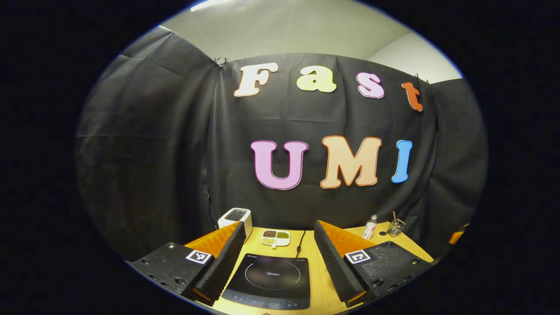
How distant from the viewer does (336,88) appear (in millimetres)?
663

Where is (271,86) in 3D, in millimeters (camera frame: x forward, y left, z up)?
(717, 60, 497)

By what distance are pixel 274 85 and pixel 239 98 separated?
231 millimetres

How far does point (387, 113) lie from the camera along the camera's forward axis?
63.2 centimetres

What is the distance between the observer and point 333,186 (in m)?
0.682

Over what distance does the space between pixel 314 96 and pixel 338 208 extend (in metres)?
0.726

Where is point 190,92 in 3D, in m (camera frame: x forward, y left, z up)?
(0.586, 0.528, 0.442)

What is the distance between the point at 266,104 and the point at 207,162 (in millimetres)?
533

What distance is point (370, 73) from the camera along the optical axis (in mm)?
625

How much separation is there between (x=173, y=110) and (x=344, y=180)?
98.0cm

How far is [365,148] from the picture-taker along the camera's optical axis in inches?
26.02

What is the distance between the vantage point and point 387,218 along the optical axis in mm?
678

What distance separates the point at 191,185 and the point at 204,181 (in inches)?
4.06

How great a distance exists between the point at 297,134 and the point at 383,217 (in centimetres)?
84.6

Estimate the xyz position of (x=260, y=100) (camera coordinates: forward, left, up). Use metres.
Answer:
(0.730, 0.119, 0.393)

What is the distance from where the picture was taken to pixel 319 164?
27.43 inches

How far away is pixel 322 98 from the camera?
2.224 ft

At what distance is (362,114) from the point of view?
2.159 feet
